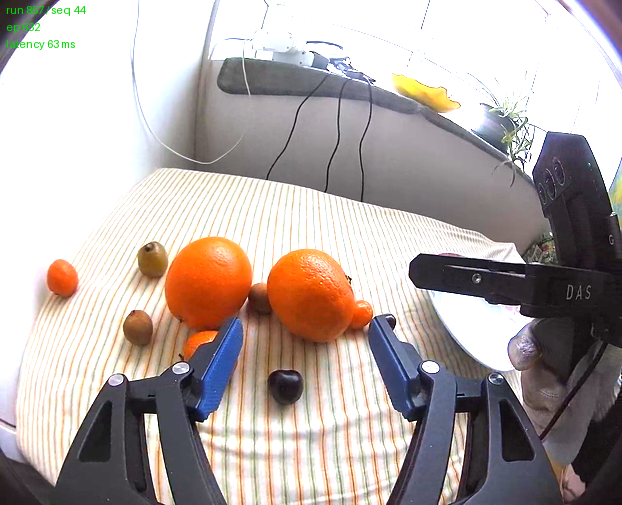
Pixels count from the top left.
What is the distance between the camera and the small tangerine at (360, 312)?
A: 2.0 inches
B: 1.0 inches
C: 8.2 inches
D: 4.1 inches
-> C
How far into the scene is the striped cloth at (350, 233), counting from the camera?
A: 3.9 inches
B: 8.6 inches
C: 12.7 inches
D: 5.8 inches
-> C
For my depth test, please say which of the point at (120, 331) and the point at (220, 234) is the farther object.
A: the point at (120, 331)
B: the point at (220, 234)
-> B
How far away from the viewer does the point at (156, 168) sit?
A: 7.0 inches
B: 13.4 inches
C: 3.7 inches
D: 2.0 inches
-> B
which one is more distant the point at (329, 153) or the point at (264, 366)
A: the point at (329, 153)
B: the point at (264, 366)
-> A
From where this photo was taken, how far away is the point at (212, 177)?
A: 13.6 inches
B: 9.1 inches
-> A
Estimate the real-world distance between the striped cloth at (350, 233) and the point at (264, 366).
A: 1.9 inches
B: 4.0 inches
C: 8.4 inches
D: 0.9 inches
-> C
